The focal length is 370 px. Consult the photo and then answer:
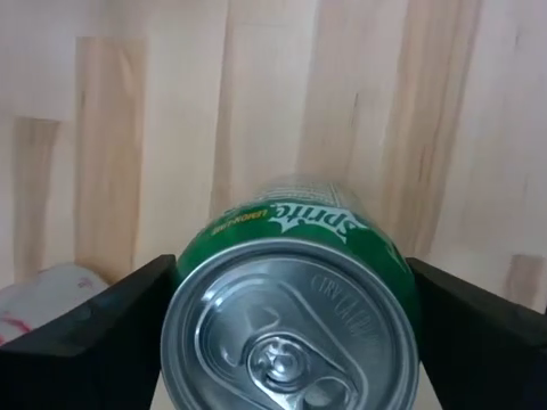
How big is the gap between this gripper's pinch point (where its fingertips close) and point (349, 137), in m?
0.109

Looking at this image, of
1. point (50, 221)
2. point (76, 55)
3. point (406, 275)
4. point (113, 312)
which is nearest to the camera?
point (113, 312)

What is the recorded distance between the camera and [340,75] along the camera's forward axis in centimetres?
19.2

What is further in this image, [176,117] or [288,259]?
[176,117]

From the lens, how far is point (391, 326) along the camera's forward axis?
0.260ft

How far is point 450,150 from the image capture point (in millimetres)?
193

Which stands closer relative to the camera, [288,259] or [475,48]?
[288,259]

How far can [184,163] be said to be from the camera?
209 millimetres

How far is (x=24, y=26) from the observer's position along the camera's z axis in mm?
205

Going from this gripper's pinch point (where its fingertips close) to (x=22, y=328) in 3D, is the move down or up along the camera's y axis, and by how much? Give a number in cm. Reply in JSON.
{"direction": "down", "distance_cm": 3.6}

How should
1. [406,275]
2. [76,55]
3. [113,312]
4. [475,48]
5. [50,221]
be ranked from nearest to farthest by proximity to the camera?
[113,312]
[406,275]
[475,48]
[76,55]
[50,221]

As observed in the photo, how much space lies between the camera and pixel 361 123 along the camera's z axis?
19.5 cm

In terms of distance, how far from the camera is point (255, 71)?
7.71 inches

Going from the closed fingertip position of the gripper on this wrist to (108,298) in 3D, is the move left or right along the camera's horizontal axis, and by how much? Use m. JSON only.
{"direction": "left", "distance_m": 0.038}

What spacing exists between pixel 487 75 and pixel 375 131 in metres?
0.058

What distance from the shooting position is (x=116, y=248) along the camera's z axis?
0.730ft

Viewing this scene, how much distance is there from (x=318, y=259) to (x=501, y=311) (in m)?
0.036

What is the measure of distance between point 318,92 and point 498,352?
153 millimetres

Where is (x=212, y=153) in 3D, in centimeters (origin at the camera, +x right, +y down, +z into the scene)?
(-3.5, -2.9, 20.6)

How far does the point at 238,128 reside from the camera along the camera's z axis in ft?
0.663

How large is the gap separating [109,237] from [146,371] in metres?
0.160

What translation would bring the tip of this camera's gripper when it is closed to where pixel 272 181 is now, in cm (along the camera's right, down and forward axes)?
(-0.5, -3.3, 9.5)

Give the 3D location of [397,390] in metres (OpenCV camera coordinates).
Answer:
(0.027, 0.040, 0.081)

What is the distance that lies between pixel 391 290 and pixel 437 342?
0.060 feet

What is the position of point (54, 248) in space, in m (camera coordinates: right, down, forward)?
(-0.141, 0.028, 0.227)

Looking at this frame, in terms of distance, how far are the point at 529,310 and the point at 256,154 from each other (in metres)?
0.151

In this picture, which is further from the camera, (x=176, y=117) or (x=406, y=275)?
(x=176, y=117)
